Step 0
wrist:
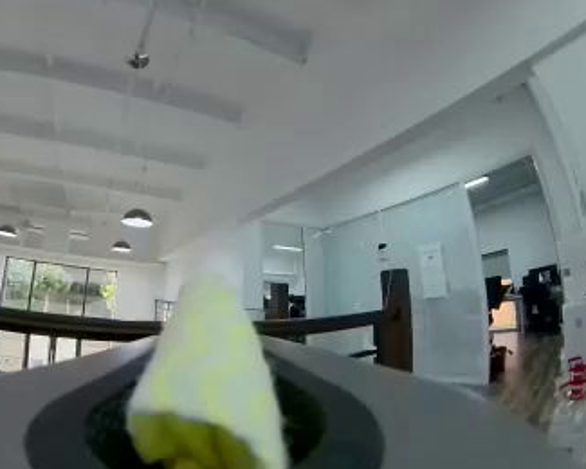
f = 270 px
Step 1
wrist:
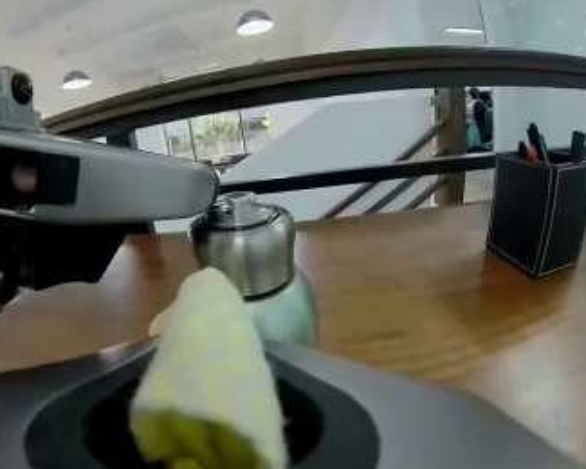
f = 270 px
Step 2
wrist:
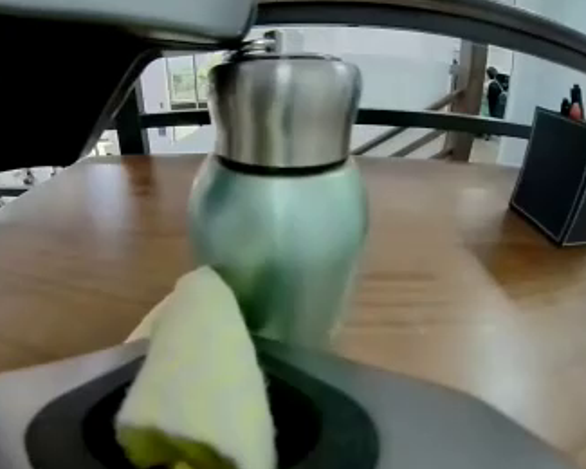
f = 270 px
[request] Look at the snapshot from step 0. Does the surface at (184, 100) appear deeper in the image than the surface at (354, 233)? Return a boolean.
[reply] False
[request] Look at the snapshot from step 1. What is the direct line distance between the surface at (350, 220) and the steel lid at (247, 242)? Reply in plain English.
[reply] The actual distance between the surface at (350, 220) and the steel lid at (247, 242) is close to 0.38 m.
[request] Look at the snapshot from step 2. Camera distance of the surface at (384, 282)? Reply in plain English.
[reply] In camera coordinates, the surface at (384, 282) has a depth of 0.20 m.
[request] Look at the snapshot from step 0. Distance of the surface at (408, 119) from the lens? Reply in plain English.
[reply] The distance between the camera and the surface at (408, 119) comes out to 1.92 m.
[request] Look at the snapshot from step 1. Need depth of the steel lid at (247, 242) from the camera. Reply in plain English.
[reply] Looking through the camera, the steel lid at (247, 242) is about 0.12 m away.
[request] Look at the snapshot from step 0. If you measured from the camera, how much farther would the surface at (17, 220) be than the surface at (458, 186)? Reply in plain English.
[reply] The additional distance from the camera to the surface at (17, 220), beyond the surface at (458, 186), is 1.09 m.
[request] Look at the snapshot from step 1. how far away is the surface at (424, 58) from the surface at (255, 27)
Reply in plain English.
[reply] The straight-line distance between the surface at (255, 27) and the surface at (424, 58) is 3.76 m.
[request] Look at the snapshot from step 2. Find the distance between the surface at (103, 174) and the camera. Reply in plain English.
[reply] Measured from the camera, the surface at (103, 174) is 0.35 m away.
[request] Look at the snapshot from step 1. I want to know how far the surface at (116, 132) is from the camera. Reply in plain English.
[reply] The camera sees the surface at (116, 132) at a depth of 0.49 m.
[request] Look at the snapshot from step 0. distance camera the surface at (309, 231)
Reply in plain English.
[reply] From where the picture was taken, the surface at (309, 231) is about 5.22 m away.
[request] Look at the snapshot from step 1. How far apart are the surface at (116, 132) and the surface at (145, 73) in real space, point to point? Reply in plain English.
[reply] The real-world distance between the surface at (116, 132) and the surface at (145, 73) is approximately 7.31 m.
